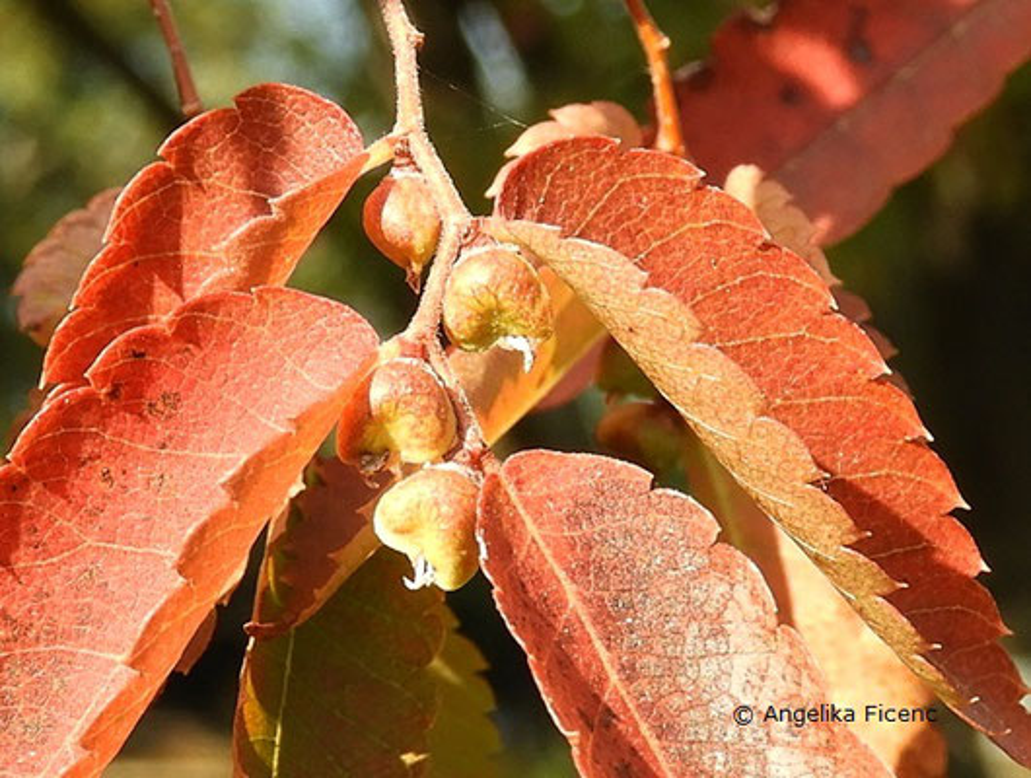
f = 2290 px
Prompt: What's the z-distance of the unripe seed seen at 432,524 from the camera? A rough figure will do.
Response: 91 millimetres

